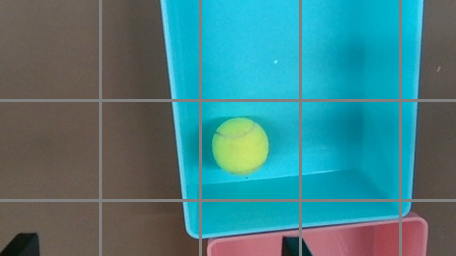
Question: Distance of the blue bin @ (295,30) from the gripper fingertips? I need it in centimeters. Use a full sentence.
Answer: The gap between the jaw tips and the blue bin @ (295,30) is about 37.5 cm.

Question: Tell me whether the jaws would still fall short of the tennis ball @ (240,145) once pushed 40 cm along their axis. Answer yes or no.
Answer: no

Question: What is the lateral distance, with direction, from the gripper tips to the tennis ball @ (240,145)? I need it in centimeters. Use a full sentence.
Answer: I need to move sideways to line up with the tennis ball @ (240,145), and the move is 6.8 cm right.

